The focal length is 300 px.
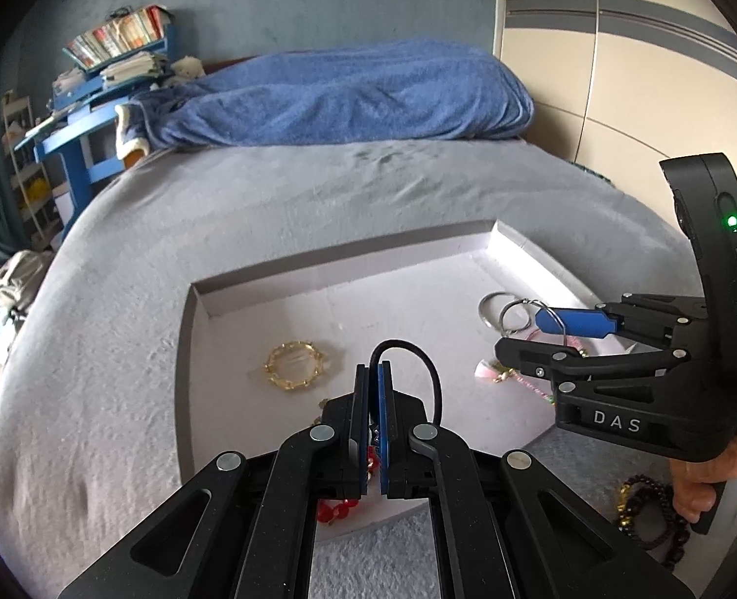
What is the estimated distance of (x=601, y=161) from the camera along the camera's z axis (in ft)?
3.281

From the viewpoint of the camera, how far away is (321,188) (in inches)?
17.01

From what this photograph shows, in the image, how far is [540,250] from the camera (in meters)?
0.242

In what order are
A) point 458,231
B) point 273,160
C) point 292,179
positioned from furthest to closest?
point 273,160 → point 292,179 → point 458,231

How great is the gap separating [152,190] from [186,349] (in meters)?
0.508

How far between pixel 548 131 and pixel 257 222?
1.655 m

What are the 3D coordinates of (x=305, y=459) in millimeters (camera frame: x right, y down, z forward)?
(-16, 39, 66)

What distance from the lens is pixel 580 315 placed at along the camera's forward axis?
0.514 feet

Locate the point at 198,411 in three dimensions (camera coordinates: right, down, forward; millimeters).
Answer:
(-96, 63, 142)

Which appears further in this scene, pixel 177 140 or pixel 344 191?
pixel 177 140

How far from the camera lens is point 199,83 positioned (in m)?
0.798

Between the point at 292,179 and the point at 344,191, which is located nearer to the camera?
the point at 344,191

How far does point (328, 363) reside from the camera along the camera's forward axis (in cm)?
19.4

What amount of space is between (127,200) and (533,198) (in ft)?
2.461

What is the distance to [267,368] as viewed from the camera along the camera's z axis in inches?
7.20

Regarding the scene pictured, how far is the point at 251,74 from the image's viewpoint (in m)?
0.808

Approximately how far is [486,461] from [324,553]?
100 millimetres
